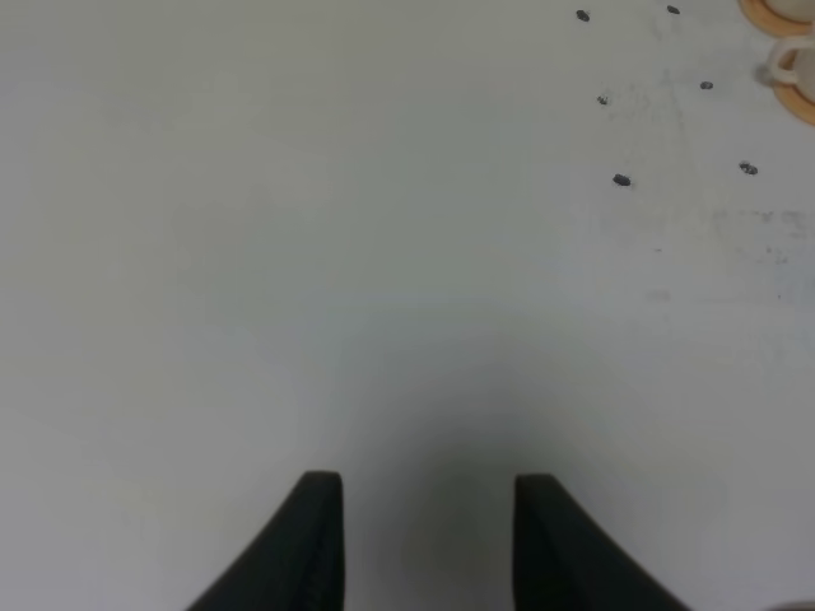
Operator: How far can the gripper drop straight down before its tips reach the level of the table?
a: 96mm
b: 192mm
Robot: b
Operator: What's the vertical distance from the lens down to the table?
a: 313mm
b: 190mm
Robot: a
